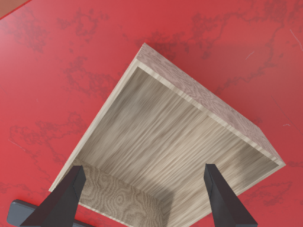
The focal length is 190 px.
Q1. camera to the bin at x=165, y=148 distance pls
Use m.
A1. 0.24 metres

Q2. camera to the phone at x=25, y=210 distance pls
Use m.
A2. 0.32 metres

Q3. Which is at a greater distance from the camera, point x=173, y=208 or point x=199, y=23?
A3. point x=173, y=208

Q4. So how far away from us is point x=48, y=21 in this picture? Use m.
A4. 0.17 metres

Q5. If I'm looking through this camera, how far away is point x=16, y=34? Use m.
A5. 0.18 metres

